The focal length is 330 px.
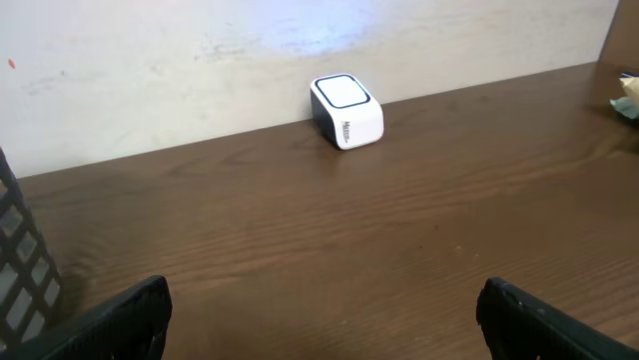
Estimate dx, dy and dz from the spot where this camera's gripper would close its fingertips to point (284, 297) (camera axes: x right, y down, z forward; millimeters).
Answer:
(-33, 71, 196)

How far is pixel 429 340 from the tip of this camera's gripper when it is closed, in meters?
0.198

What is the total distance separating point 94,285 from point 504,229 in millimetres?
424

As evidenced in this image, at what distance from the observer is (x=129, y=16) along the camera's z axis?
1.503ft

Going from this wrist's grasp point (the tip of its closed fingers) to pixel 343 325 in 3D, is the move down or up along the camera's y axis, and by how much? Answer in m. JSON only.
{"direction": "down", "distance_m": 0.084}

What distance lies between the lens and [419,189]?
420 millimetres

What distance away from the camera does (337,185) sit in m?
0.436

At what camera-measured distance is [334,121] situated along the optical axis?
0.490 metres

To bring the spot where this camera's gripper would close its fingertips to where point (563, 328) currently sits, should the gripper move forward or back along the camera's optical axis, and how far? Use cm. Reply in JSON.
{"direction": "back", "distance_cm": 3.2}

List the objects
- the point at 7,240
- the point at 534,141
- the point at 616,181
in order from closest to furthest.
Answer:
the point at 7,240 → the point at 616,181 → the point at 534,141

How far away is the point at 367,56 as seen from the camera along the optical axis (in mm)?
617

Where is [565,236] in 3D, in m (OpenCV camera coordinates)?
(0.255, 0.058, 0.335)

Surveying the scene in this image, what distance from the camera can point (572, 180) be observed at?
420mm

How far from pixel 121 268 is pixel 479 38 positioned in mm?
760

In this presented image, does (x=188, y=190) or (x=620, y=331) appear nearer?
(x=620, y=331)

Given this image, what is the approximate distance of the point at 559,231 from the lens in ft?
1.121

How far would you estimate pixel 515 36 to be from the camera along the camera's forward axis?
2.353 ft

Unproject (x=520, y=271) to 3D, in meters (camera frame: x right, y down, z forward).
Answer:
(0.186, 0.085, 0.301)

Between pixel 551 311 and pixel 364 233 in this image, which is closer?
pixel 551 311

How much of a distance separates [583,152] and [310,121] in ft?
1.460

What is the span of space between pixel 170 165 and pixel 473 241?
442 millimetres

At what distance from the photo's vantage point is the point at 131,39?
0.472m

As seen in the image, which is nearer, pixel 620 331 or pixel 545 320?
pixel 545 320

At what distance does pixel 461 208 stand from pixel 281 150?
0.946ft

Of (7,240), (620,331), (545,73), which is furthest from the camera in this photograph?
(545,73)

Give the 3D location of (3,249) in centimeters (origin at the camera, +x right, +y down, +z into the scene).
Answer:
(-19.6, 4.2, 19.7)

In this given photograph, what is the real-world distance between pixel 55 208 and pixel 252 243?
28.9cm
